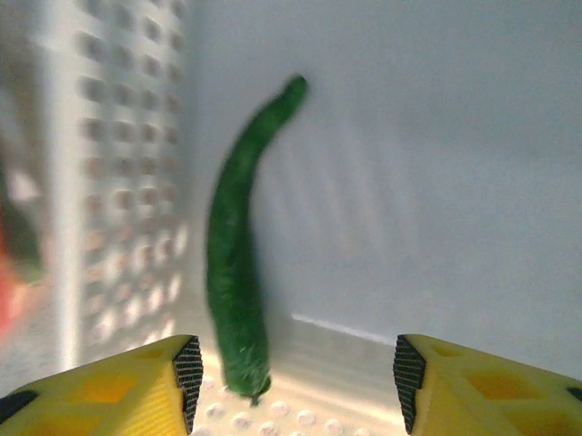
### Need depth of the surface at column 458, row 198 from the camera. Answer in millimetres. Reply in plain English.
The depth of the surface at column 458, row 198 is 161 millimetres.

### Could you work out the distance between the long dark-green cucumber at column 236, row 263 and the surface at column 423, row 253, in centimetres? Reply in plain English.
Between the long dark-green cucumber at column 236, row 263 and the surface at column 423, row 253, the distance is 9.1 centimetres.

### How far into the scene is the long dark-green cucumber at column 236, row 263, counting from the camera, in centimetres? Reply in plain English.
From the viewpoint of this photo, the long dark-green cucumber at column 236, row 263 is 18.0 centimetres away.

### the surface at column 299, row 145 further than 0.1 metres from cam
Yes

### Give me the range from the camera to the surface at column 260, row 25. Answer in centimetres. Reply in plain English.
The distance between the lens and the surface at column 260, row 25 is 17.5 centimetres.

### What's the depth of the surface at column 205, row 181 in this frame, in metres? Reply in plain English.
The camera is separated from the surface at column 205, row 181 by 0.201 metres.

